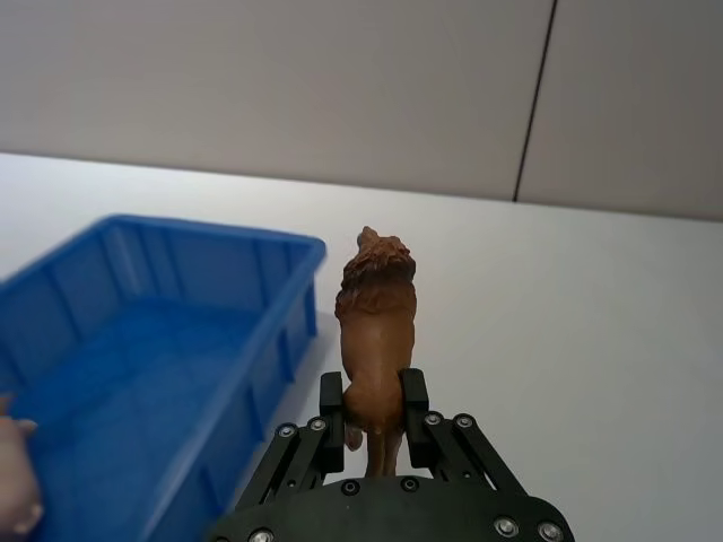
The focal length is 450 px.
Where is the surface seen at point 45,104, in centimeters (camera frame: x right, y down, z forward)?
(-42.5, -22.6, 59.5)

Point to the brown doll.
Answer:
[377, 305]

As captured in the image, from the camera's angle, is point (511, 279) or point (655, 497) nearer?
point (655, 497)

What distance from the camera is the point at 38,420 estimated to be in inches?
10.29

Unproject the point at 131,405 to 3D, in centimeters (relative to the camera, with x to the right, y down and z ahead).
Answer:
(-14.2, 8.3, 27.4)

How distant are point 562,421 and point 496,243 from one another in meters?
0.214

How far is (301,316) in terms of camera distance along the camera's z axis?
0.296m

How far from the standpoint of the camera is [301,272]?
0.923 feet

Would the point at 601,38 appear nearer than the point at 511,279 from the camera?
No

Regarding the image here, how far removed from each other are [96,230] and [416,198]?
0.343m

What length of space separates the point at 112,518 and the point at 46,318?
0.140 metres

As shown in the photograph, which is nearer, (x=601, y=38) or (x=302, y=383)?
(x=302, y=383)

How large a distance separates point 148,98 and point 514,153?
45.7 cm

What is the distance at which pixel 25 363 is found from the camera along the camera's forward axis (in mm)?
273

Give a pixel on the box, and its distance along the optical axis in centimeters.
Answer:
(215, 265), 33.6 centimeters

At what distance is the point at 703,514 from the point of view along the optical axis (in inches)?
8.81

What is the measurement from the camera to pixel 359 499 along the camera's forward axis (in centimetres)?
10.6

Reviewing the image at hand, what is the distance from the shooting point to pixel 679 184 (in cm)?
48.4

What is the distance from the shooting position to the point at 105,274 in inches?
13.09
